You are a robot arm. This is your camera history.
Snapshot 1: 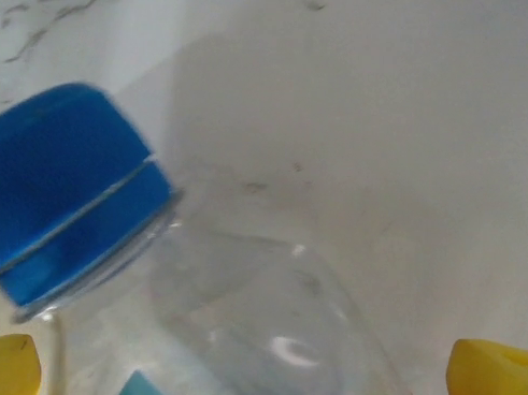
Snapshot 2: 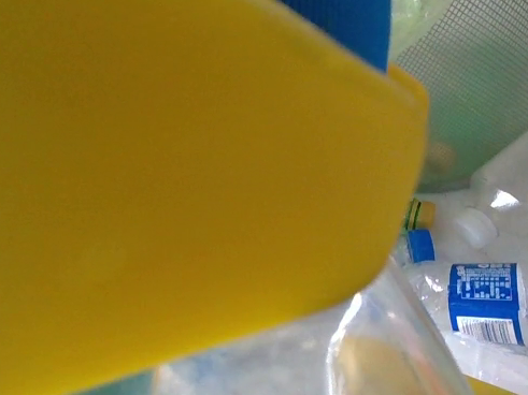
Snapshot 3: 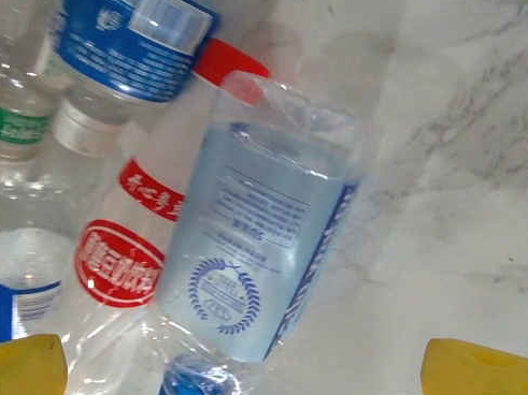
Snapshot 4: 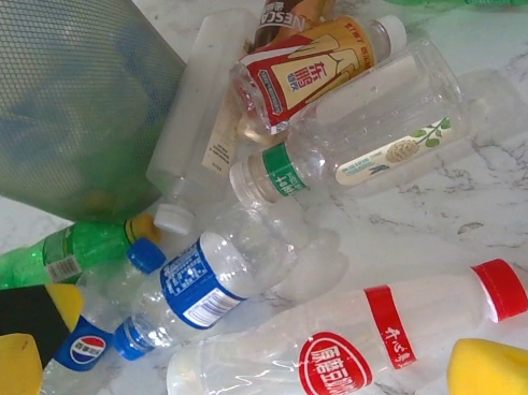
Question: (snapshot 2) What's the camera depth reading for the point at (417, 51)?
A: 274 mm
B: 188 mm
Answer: A

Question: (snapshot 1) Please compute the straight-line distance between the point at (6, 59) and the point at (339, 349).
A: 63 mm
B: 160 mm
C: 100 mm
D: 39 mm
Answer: C

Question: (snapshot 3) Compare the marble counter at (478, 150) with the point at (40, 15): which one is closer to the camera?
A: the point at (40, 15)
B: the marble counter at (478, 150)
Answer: B

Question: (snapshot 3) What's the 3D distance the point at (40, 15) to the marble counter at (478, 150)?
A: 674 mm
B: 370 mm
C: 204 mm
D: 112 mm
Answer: C

